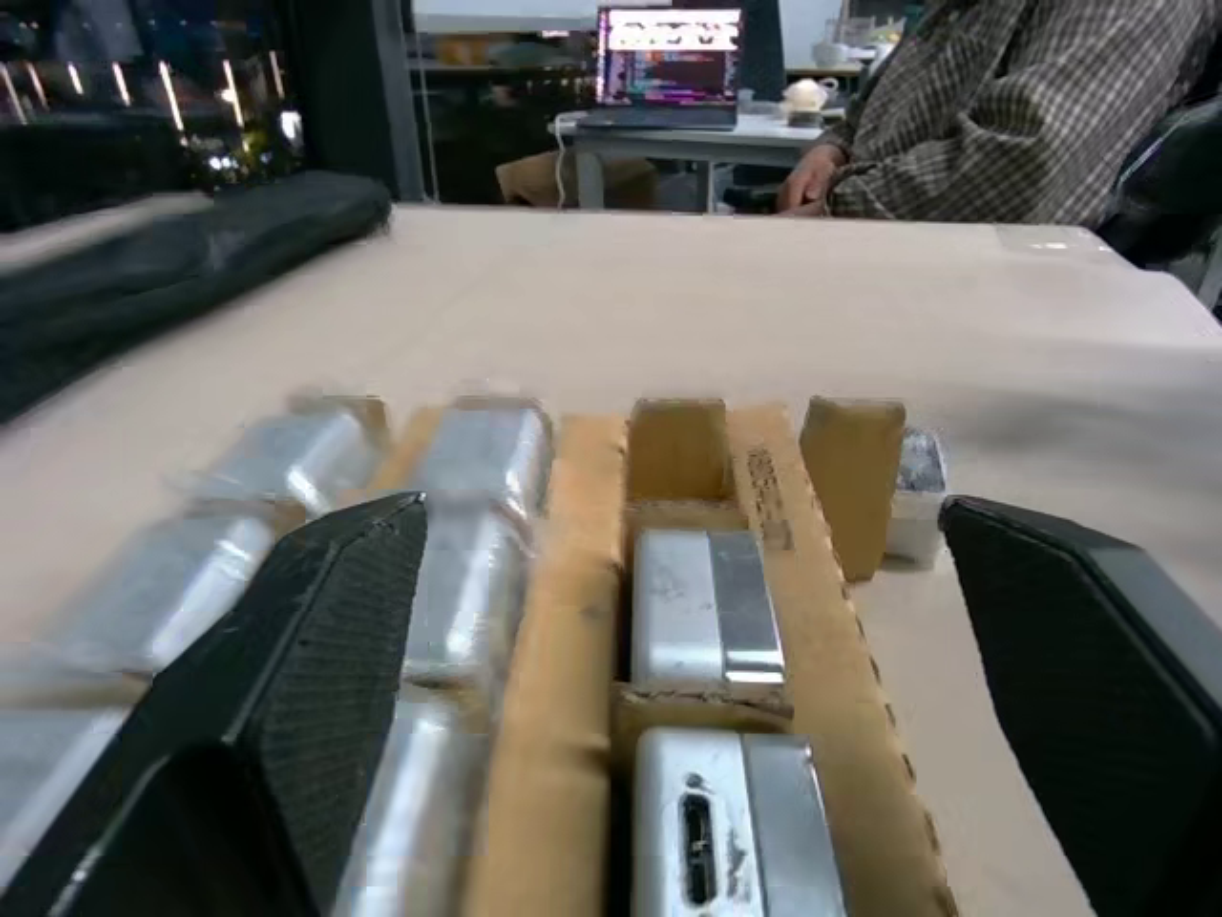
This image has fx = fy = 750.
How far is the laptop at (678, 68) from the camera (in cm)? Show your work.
True span ≈ 28.4 cm
Edge pixels: (598, 68), (739, 68)
Apparent span = 739 - 598 = 141 px
Depth = focal length × true span / apparent span = 750 × 28.4 / 141 = 151.1 cm
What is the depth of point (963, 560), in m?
0.098
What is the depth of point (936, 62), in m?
0.837
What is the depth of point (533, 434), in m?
0.177
